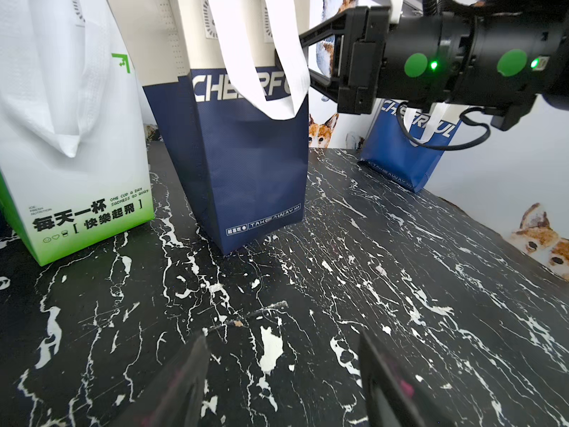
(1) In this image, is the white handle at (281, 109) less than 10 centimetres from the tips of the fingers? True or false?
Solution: False
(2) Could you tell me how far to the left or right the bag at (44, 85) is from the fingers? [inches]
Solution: 7.0 inches to the left
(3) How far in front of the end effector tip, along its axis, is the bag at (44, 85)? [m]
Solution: Roughly 0.133 metres
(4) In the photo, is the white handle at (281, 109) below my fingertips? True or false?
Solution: False
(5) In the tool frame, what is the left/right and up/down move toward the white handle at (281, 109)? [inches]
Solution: 0.1 inches to the left, then 2.7 inches up
